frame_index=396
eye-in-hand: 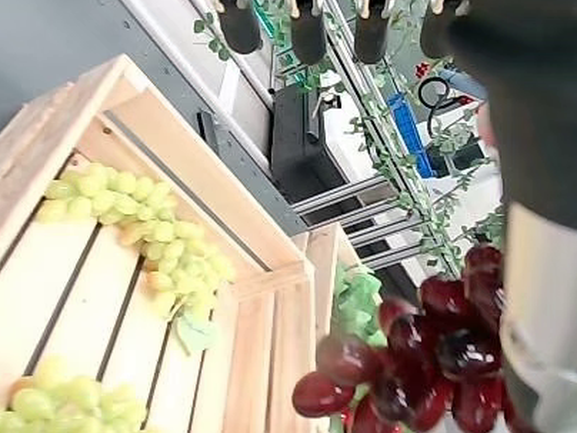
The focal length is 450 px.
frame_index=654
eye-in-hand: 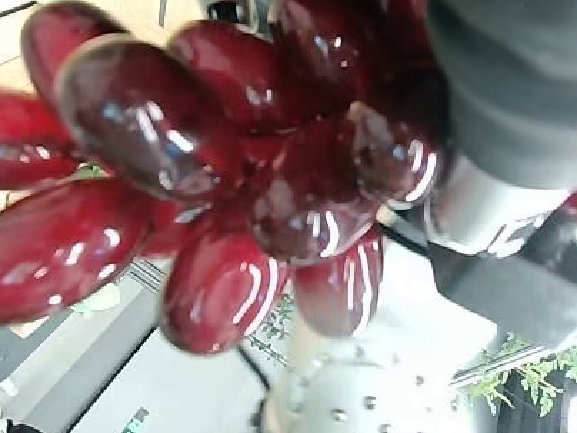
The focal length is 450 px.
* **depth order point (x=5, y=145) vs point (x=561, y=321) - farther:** point (x=561, y=321)
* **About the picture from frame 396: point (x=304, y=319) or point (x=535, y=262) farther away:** point (x=304, y=319)
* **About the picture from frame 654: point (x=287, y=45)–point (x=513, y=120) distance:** 5.5 cm
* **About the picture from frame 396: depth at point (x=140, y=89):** 44.1 cm
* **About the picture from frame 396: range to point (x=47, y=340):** 37.9 cm
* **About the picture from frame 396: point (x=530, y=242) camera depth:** 6.6 cm
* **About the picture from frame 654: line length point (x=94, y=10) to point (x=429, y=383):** 17.3 cm
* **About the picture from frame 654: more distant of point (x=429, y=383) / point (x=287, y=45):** point (x=429, y=383)
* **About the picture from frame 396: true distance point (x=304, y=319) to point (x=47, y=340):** 27.2 cm
